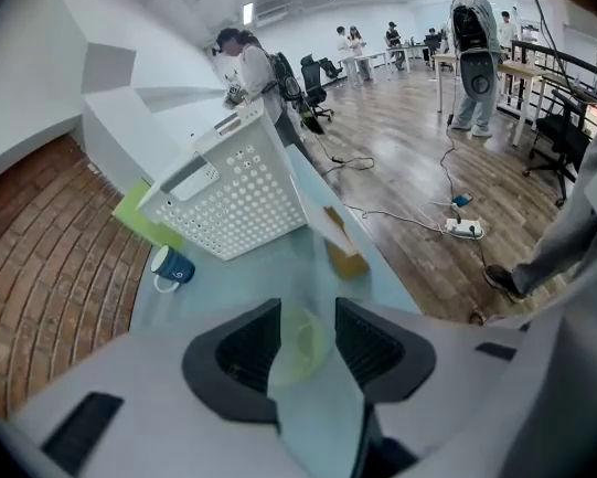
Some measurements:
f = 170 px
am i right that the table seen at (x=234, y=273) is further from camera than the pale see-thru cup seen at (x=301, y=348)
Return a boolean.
True

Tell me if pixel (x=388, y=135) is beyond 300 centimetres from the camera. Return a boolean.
False

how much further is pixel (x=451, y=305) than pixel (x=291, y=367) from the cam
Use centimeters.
44.5 centimetres.

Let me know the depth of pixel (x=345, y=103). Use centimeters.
268.8 centimetres.

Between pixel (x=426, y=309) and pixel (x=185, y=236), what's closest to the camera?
Pixel (x=185, y=236).

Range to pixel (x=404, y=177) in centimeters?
118.1 centimetres.

